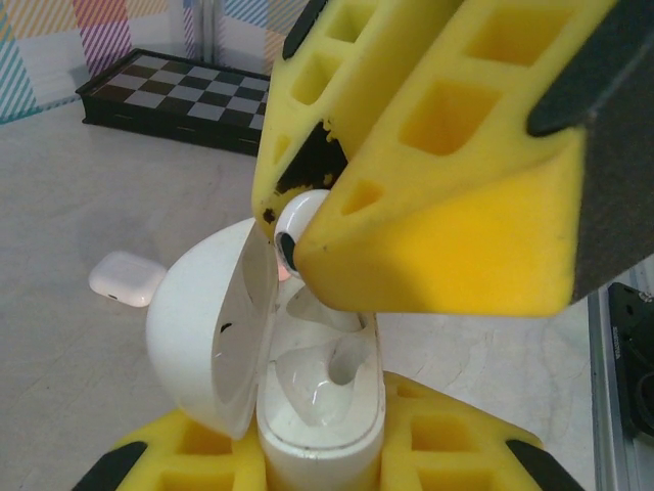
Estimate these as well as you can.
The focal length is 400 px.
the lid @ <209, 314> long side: 32 mm.
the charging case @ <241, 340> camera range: 62 mm.
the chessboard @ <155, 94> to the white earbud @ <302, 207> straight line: 549 mm.
